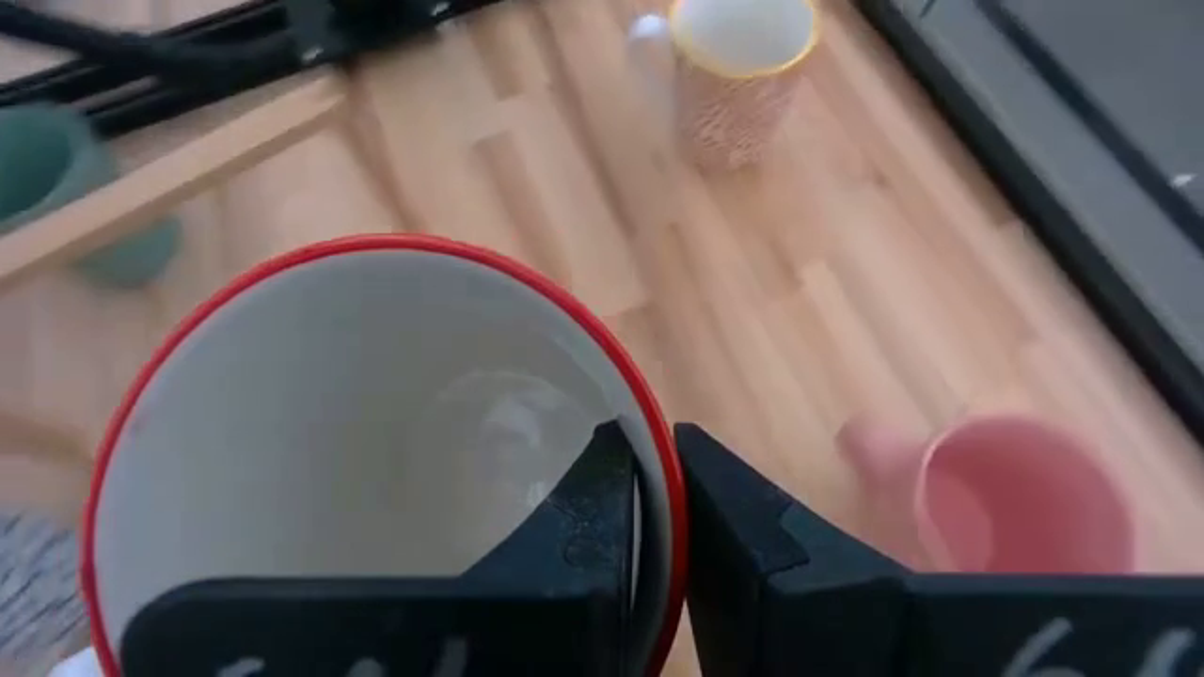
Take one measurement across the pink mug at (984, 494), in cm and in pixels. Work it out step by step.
Physical size ≈ 12.0 cm
Edges: (868, 494), (1118, 494)
Size in the image = 1118 − 868 = 250 px
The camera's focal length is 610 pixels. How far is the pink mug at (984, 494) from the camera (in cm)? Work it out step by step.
Depth = focal length × physical size ÷ size in the image = 610 × 12.0 ÷ 250 = 29.3 cm
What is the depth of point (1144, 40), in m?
1.545
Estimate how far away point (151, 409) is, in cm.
9.4
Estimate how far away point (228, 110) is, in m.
0.499
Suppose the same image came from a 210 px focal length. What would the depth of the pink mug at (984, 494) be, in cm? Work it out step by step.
Depth = focal length × physical size ÷ size in the image = 210 × 12.0 ÷ 250 = 10.1 cm
